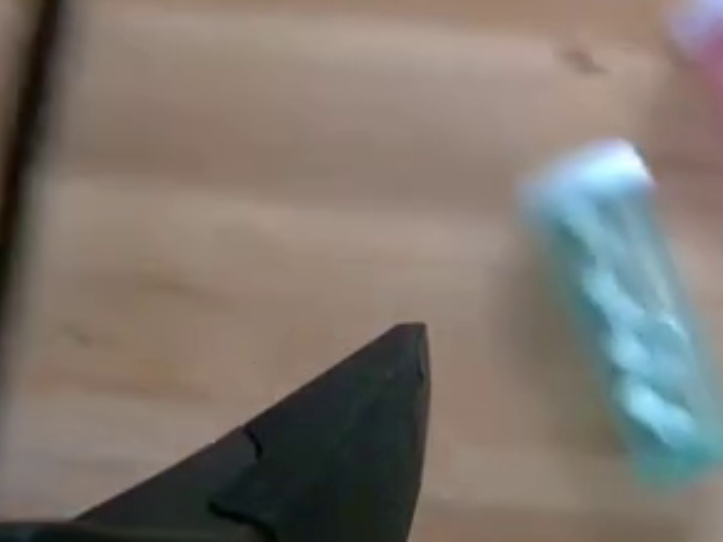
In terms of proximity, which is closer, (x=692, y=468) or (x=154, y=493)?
(x=154, y=493)

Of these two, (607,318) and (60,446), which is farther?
(60,446)

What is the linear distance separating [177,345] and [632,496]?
0.339ft

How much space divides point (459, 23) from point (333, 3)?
1.18 inches

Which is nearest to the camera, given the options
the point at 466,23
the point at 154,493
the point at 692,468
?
the point at 154,493

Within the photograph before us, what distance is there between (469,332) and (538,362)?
0.016 m

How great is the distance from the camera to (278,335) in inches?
7.30

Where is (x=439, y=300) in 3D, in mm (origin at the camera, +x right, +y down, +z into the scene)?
(18, 6, 178)

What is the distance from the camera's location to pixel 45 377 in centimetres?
19.5

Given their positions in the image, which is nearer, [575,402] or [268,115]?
[575,402]

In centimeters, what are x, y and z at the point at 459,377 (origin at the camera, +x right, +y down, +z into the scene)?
(2.2, 2.3, 17.6)

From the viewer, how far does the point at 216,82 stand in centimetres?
19.4

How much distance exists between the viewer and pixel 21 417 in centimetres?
19.6

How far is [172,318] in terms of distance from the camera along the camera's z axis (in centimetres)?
19.1

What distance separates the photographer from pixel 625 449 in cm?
16.7

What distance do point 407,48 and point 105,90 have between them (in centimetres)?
7.0

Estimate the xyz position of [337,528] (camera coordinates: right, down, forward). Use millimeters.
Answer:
(-2, 23, 76)

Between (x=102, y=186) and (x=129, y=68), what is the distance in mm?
28

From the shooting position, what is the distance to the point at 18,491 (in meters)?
0.194

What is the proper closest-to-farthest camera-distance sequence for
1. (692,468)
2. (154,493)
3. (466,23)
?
(154,493)
(692,468)
(466,23)

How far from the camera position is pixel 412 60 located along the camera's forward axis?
18.5 cm

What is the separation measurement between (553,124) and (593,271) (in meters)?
0.034

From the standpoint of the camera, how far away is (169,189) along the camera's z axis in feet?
0.637
